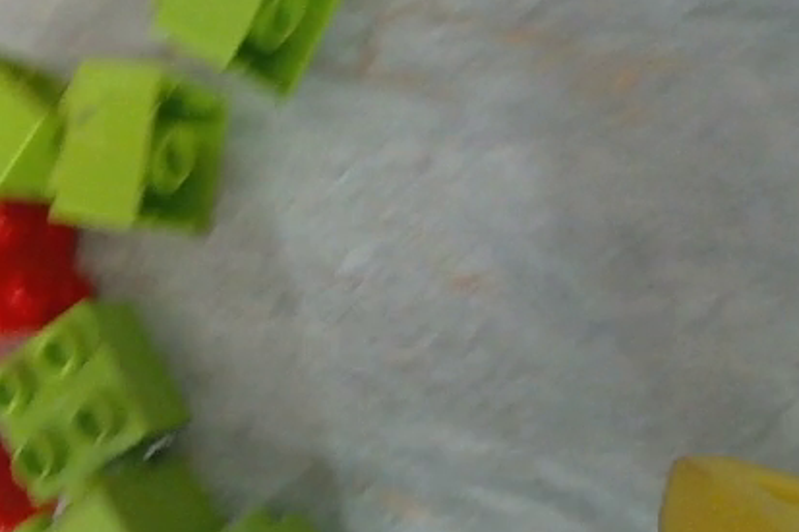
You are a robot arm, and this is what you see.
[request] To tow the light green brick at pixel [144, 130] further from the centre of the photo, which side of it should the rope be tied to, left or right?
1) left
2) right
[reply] 1
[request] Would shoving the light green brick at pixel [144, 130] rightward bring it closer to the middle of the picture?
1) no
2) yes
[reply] 2
